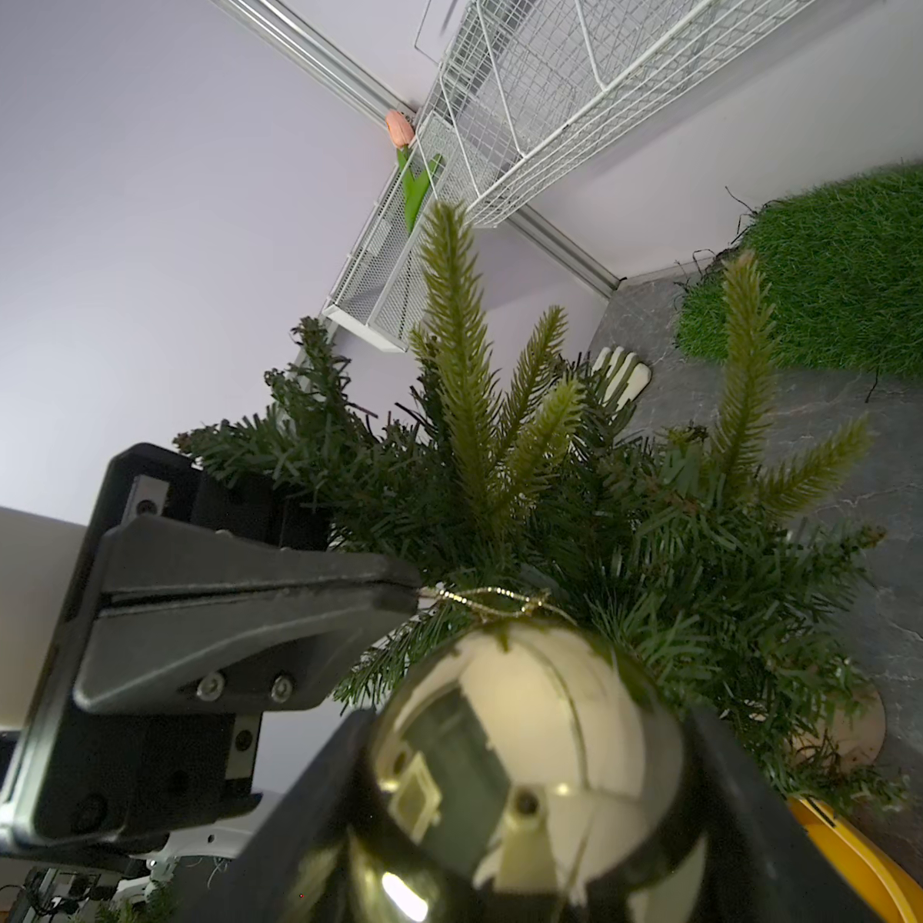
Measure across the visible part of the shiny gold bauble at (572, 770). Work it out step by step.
Real size ≈ 4.8 cm
Opposite edges: (364, 770), (694, 770)
Apparent size = 694 - 364 = 330 px
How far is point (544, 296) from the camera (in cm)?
88.1
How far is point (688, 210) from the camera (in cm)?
62.0
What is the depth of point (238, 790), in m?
0.147
